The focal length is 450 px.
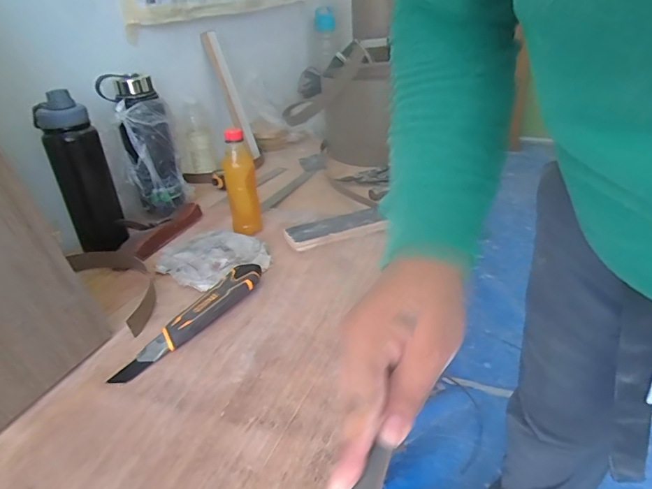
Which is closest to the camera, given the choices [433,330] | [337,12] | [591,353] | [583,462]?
[433,330]

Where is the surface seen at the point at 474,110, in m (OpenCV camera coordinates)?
(0.109, -0.099, 0.329)

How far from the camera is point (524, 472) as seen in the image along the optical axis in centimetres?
73.8

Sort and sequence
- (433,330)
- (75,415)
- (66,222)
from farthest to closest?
1. (66,222)
2. (75,415)
3. (433,330)

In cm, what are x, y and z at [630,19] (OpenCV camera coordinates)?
(11.7, -8.7, 17.3)

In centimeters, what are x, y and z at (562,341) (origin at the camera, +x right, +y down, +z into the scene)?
(28.4, 11.7, 54.0)

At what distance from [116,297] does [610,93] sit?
2.059 feet

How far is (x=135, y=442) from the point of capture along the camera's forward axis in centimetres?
41.4

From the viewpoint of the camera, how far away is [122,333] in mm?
556

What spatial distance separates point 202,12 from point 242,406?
0.916 meters

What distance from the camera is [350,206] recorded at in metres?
0.871

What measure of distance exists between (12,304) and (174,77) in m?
0.781

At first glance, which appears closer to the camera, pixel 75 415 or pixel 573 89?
pixel 573 89

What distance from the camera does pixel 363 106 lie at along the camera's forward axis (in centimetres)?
112.7

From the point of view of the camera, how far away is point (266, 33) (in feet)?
4.381

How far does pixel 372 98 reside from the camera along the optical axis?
112.7cm

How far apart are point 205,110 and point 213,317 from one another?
652 millimetres

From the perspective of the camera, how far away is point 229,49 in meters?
1.113

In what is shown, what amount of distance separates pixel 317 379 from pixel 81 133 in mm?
509

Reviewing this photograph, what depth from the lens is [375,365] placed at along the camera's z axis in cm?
26.6

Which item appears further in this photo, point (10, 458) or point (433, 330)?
point (10, 458)

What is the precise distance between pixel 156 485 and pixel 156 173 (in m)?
0.591

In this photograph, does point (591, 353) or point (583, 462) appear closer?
point (591, 353)
